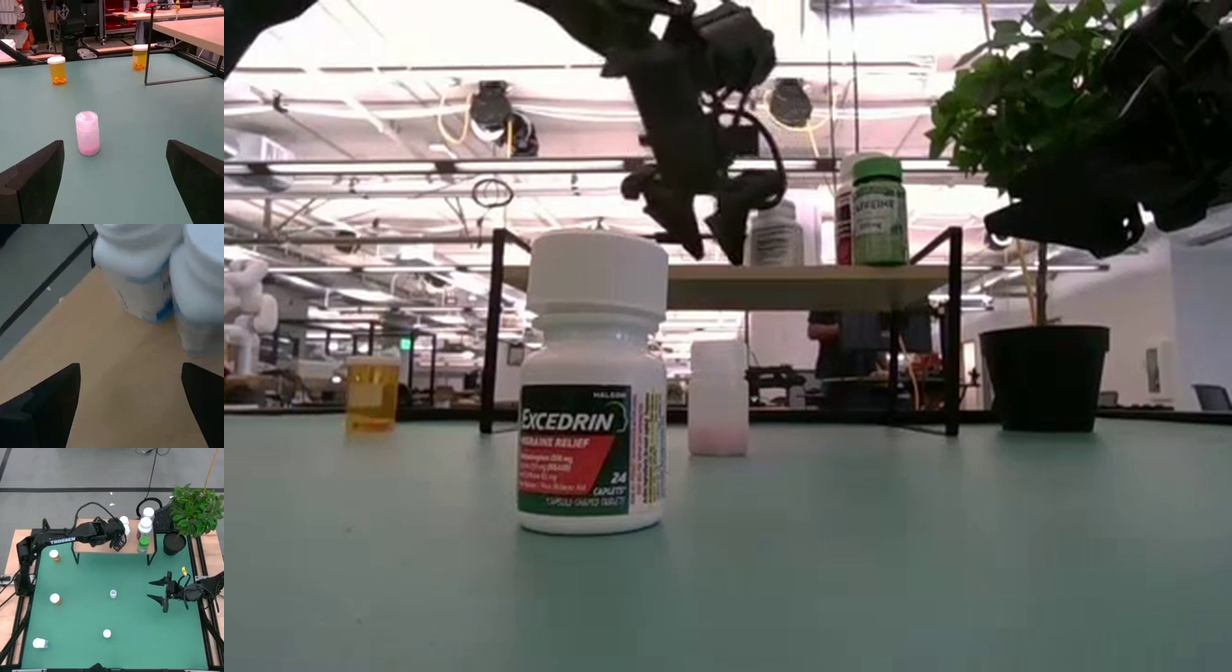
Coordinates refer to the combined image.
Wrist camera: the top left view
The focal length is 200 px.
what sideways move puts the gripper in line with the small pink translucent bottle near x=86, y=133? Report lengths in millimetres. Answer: Left by 23 millimetres
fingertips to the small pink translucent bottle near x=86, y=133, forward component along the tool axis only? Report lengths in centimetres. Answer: 15.7 centimetres
